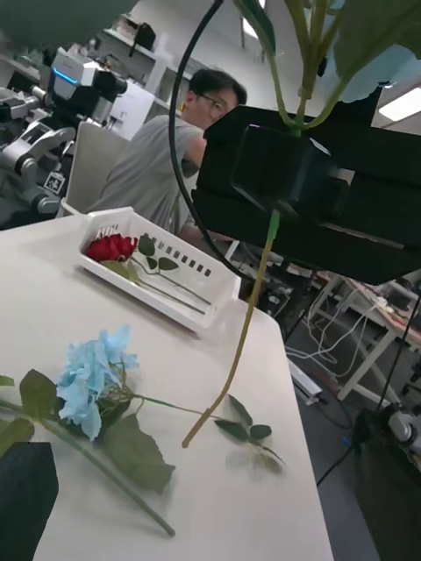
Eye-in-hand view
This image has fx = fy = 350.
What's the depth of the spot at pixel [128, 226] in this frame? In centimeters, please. Roughly 95 centimeters from the viewpoint.
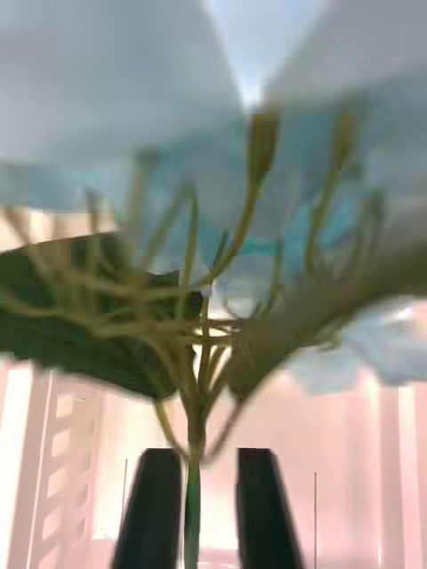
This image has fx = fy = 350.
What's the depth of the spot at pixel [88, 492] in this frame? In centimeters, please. Roughly 29 centimeters from the viewpoint.
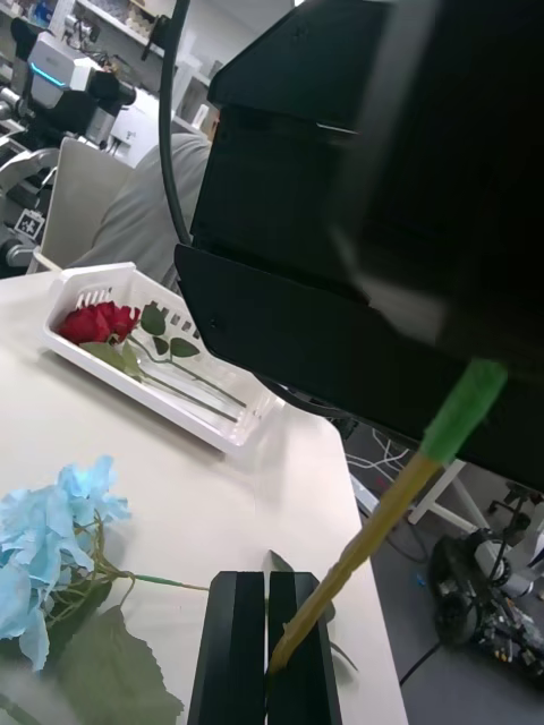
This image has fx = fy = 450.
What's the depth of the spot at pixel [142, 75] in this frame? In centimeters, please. Roughly 493 centimeters from the viewpoint.
